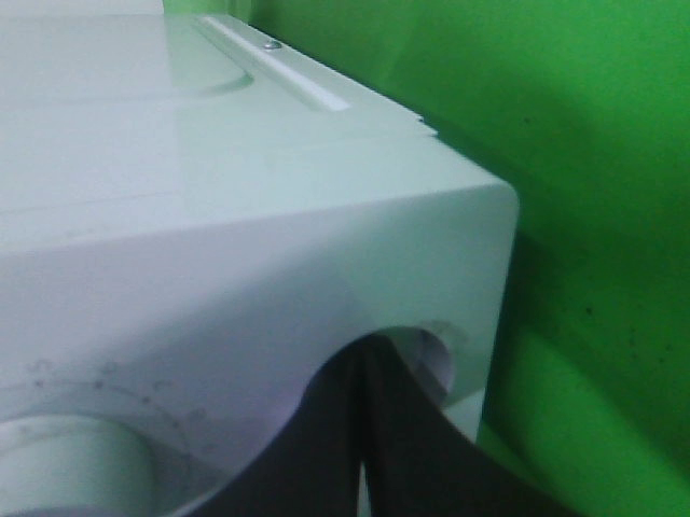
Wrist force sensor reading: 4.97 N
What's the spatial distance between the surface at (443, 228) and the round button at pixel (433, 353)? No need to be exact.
3 centimeters.
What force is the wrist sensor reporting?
The wrist sensor is reporting a force of 4.97 N.
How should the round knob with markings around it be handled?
Grip it lightly by its sides and turn it gently without forcing it.
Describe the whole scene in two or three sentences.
A pale, boxy object with rounded edges fills much of the view, set against a plain green background. Its front has a round opening and a knob with small markings around it, and a narrow strip runs along its top. A dark, blurry shape, likely part of the gripper, reaches in from the bottom edge.
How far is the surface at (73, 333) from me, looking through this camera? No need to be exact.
8 centimeters.
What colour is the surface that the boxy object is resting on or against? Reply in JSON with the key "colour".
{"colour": "green"}
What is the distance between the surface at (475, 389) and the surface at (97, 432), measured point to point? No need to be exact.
8 centimeters.
